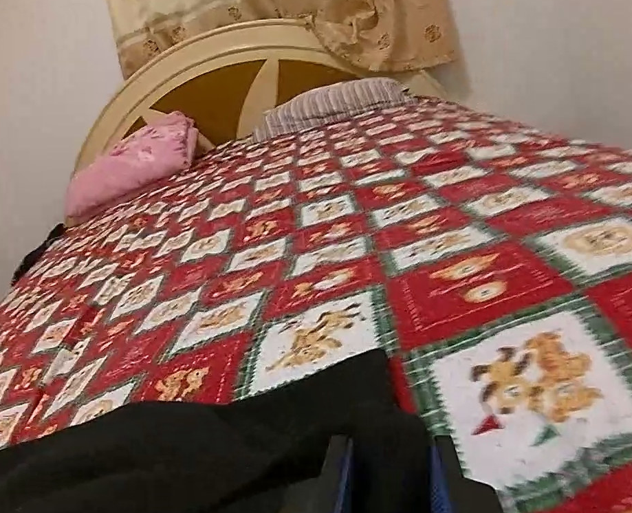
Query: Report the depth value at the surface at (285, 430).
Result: Close to 0.174 meters.
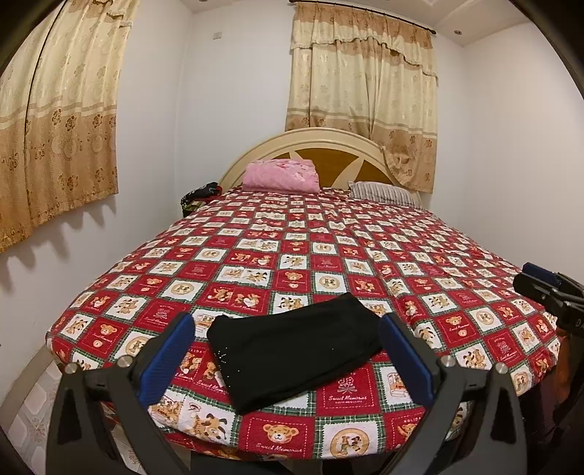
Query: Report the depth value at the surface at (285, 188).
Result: Close to 1.562 meters.
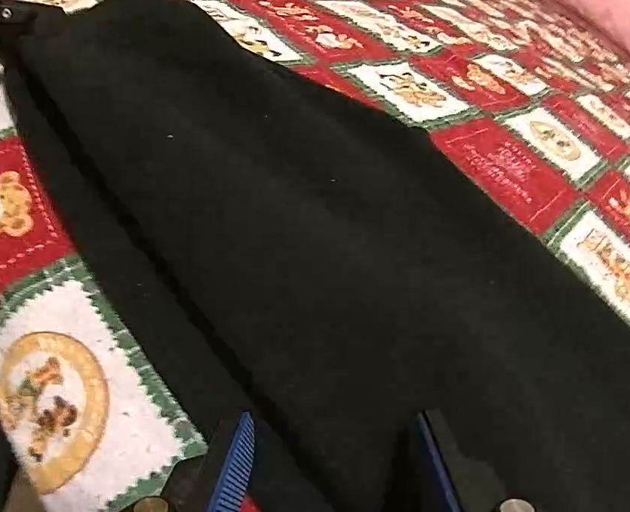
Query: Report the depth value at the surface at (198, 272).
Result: Close to 0.150 meters.
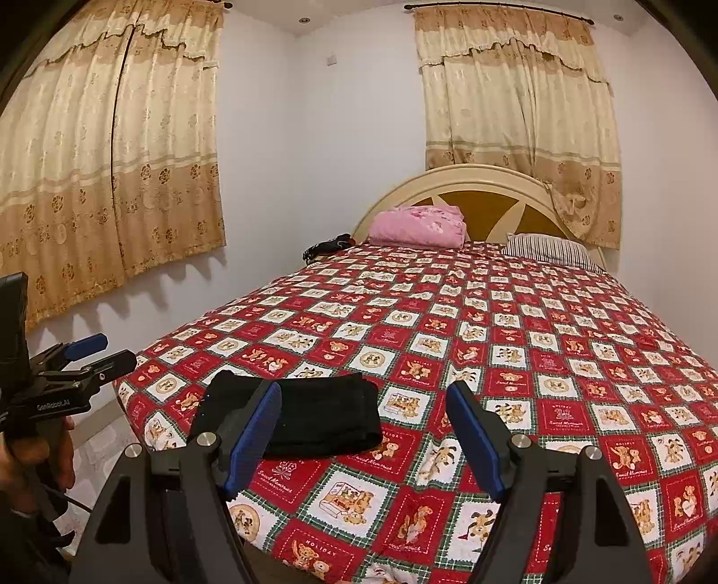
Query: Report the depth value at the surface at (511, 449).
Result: Close to 0.072 meters.
